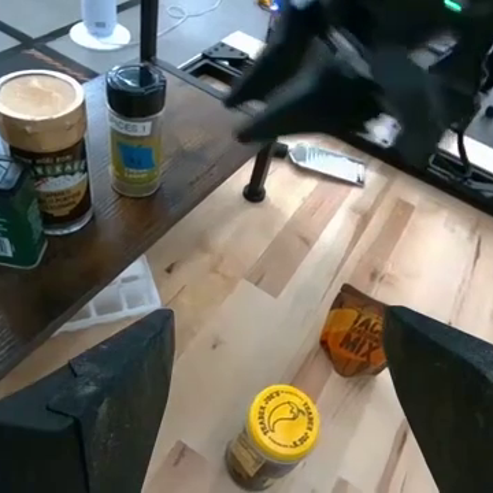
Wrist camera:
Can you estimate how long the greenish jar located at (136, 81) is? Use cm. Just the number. 10.8
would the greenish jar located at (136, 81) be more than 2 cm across Yes.
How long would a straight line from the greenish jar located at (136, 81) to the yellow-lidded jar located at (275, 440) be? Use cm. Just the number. 26.8
